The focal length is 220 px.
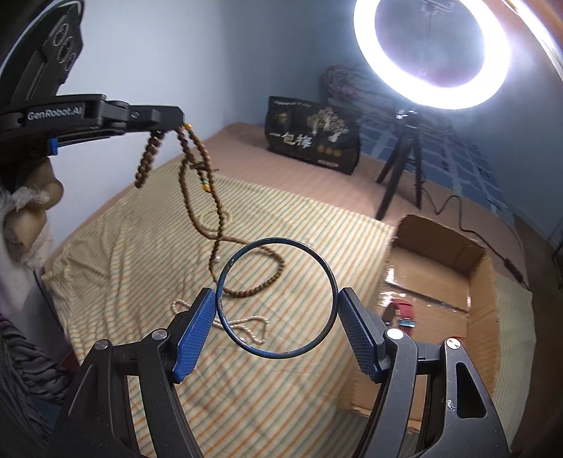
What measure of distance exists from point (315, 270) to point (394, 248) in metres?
0.129

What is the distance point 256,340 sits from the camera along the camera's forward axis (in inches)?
8.64

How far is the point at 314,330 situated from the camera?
0.742ft

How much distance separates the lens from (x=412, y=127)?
27.8cm

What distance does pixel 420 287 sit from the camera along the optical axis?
0.246 m

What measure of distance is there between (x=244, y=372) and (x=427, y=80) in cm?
46.0

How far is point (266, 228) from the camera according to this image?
34.2cm

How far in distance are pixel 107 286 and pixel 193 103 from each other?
0.532m

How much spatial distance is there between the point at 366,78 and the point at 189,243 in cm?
108.5

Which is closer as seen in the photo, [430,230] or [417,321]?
[417,321]

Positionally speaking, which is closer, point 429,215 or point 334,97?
point 429,215

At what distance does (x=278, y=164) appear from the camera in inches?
19.40

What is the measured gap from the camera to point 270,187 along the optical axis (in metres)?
0.424

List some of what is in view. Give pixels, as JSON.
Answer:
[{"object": "cardboard box", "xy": [482, 278]}, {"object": "bead necklace", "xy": [214, 226]}, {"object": "thin dark bangle", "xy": [228, 268]}]

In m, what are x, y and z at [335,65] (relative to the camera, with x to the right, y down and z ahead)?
(0.294, -0.855, 0.821)

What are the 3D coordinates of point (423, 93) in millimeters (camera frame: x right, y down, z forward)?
(223, -215, 222)

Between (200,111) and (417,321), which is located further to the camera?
(200,111)

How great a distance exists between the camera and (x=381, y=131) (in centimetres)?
73.4
